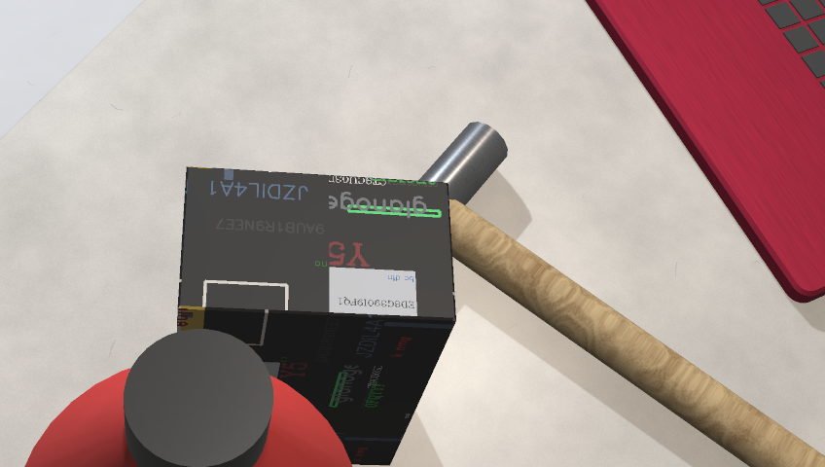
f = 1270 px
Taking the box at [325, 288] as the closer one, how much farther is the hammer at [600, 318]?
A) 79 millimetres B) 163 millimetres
B
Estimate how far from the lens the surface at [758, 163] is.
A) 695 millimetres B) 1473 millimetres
A
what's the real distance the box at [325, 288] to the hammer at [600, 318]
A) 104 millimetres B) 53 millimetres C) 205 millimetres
C
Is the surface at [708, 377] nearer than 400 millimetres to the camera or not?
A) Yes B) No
B
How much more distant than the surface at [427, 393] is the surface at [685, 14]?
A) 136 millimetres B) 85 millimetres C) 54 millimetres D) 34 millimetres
A
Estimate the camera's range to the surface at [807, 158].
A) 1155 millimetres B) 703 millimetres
B
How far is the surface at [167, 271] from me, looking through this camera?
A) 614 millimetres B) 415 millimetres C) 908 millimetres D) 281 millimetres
A
